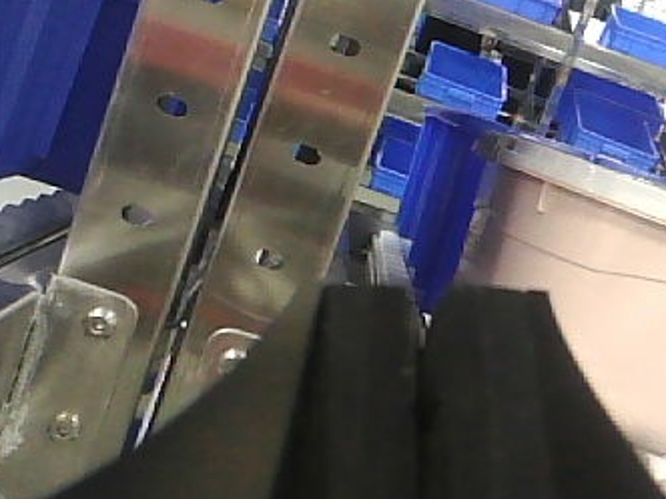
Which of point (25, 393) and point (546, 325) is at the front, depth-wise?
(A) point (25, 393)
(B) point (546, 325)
B

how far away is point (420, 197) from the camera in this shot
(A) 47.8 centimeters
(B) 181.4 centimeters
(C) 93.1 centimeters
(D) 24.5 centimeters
C

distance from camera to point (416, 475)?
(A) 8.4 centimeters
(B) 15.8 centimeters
A

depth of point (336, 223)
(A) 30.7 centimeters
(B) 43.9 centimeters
B

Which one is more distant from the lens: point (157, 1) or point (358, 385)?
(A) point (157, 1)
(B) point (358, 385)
A

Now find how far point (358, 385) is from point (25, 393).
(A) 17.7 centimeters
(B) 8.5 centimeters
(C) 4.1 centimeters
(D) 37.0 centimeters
D

